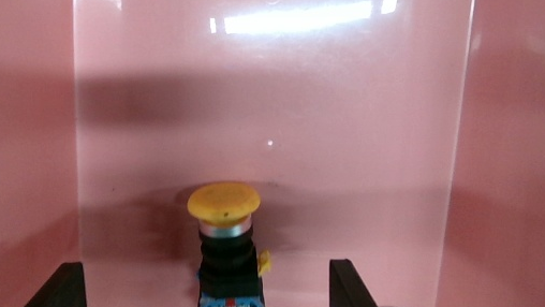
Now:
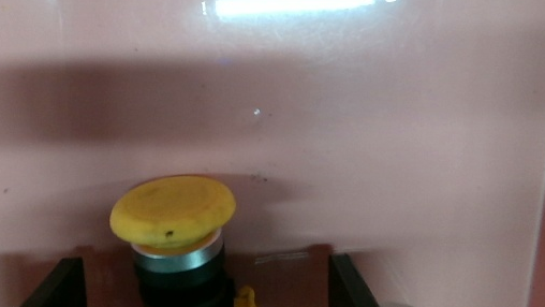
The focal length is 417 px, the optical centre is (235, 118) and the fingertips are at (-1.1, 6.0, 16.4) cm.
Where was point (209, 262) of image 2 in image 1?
[244, 233]
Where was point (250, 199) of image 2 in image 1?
[267, 198]
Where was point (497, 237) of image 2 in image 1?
[420, 228]
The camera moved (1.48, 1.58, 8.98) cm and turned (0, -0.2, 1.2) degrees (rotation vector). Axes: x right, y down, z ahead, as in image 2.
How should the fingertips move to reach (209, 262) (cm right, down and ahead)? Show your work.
In image 1: (244, 233)
Lens distortion: small
Without the rotation = (244, 233) rotated by (0, 0.2, -1.2) degrees = (248, 233)
Disparity in x = 248 - 209 = 39 px
Pixels from centre = 248 - 235 = 13 px
Depth = (focal length * move right - pixels from centre * move ahead) / disparity = (417 * 1.48 - 13 * 8.98) / 39 = (617.16 - 116.74) / 39 = 500.42 / 39 = 12.8 cm
Right of the camera = (x - centre x) * depth / focal length = (209 - 235) * 12.8 / 417 = -0.8 cm
Down from the camera = (y - centre y) * depth / focal length = (262 - 118) * 12.8 / 417 = 4.4 cm
Offset = (right, down, depth) - fingertips = (-0.8, 4.4, 12.8) - (-1.1, 6.0, 16.4) = (0.3, -1.6, -3.6) cm
Between the fingers? no
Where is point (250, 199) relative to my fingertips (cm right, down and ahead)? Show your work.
In image 1: (267, 198)
Lens distortion: small
Without the rotation = (267, 198) rotated by (0, 0.2, -1.2) degrees = (270, 197)
Disparity in x = 270 - 250 = 20 px
Pixels from centre = 270 - 235 = 35 px
Depth = (focal length * move right - pixels from centre * move ahead) / disparity = (417 * 1.48 - 35 * 8.98) / 20 = (617.16 - 314.3) / 20 = 302.86 / 20 = 15.1 cm
Right of the camera = (x - centre x) * depth / focal length = (250 - 235) * 15.1 / 417 = 0.5 cm
Down from the camera = (y - centre y) * depth / focal length = (199 - 118) * 15.1 / 417 = 2.9 cm
Offset = (right, down, depth) - fingertips = (0.5, 2.9, 15.1) - (-1.1, 6.0, 16.4) = (1.6, -3.1, -1.3) cm
Between the fingers? no
